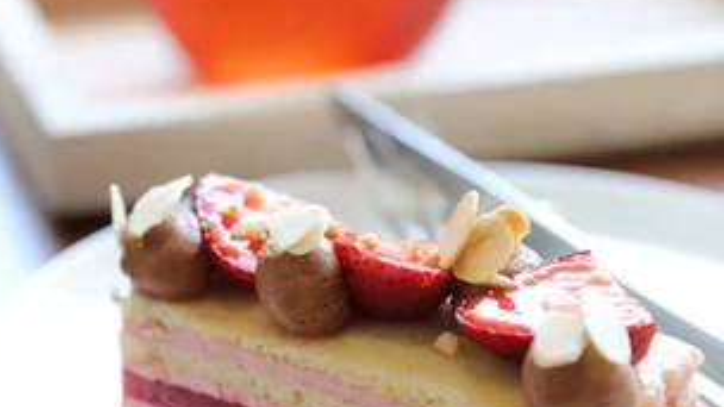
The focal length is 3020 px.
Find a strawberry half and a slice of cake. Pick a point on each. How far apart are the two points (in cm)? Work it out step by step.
Strawberry half: pixel (551, 293), depth ≈ 50.1 cm
Slice of cake: pixel (406, 405), depth ≈ 50.3 cm
Gap across the image ≈ 3.0 cm
Depth gap = 50.3 - 50.1 = 0.2 cm
Straight-line distance = √(gap across the image² + depth gap²) = √(3.0² + 0.2²) = 3.0 cm
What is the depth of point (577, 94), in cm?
68.5
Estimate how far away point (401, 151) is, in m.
0.613
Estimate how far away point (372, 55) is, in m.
0.719
